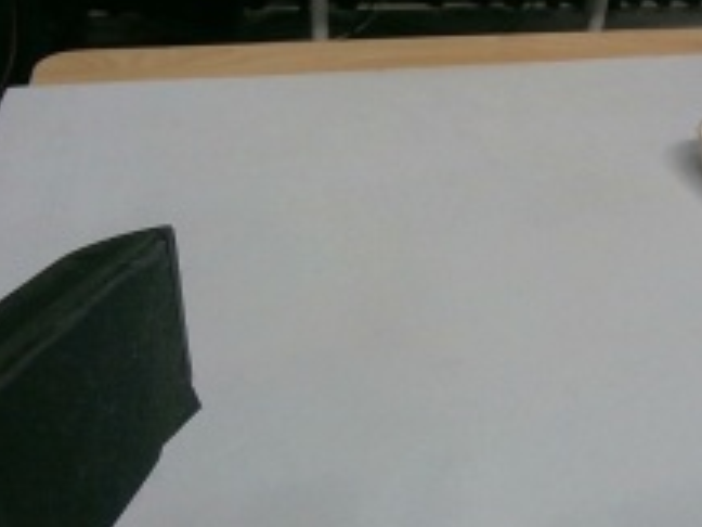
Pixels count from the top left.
* **the spot at pixel column 680, row 509/the spot at pixel column 66, row 437 farther from lens:** The spot at pixel column 680, row 509
* **the spot at pixel column 284, row 333 minus the spot at pixel column 37, row 486 depth:** 7 inches
* **the spot at pixel column 258, row 405 depth (from camera):** 9 inches
* **distance the spot at pixel column 284, row 333 to the spot at pixel column 37, row 486:** 7 inches
* **closer one (the spot at pixel column 385, row 102, the spot at pixel column 355, row 330):** The spot at pixel column 355, row 330
* **the spot at pixel column 680, row 509 to the spot at pixel column 66, row 437 straight line:** 7 inches
